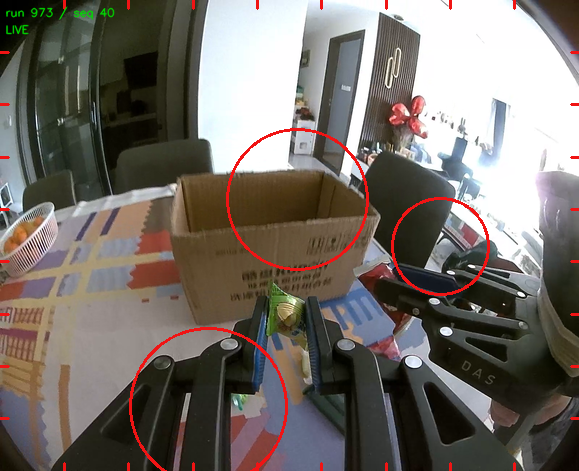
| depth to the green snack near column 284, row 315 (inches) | 4.2 |
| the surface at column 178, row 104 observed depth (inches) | 43.1 |
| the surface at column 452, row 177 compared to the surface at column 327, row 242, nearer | surface at column 327, row 242 |
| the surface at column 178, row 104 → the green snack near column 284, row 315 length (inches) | 60.6 |
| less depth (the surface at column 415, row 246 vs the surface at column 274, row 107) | surface at column 415, row 246 |
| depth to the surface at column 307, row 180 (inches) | 13.6 |
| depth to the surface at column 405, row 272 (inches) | 6.0 |
